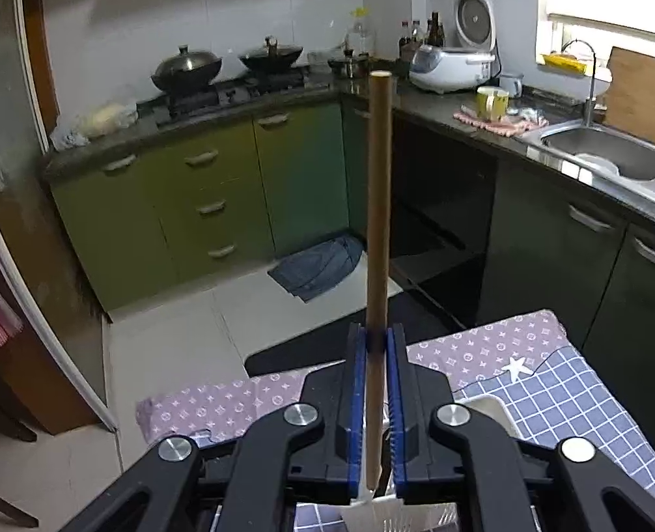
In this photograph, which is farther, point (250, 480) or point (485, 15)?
point (485, 15)

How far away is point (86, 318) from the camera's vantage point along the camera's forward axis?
1426 mm

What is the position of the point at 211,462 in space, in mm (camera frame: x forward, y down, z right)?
(79, 44, -27)

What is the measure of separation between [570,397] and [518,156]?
649mm

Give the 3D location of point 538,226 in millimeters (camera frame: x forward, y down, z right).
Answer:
(910, -94, 530)

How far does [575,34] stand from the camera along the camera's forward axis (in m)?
1.070

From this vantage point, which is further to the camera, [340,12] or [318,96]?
[340,12]

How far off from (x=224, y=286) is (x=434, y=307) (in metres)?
0.966

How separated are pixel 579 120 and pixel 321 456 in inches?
53.73

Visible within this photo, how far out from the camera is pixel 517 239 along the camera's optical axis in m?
0.997

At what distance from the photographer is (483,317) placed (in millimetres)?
1268

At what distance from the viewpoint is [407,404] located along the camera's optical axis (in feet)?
0.294

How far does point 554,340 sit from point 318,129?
54.73 inches

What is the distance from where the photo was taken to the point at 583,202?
0.750 meters

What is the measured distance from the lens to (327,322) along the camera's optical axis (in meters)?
1.624

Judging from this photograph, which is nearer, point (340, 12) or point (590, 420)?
point (590, 420)

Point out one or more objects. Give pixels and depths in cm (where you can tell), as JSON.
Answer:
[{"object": "white utensil holder", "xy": [404, 523], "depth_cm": 29.0}, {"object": "brown chopstick", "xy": [379, 204]}]

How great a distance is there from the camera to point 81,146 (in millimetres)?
1376
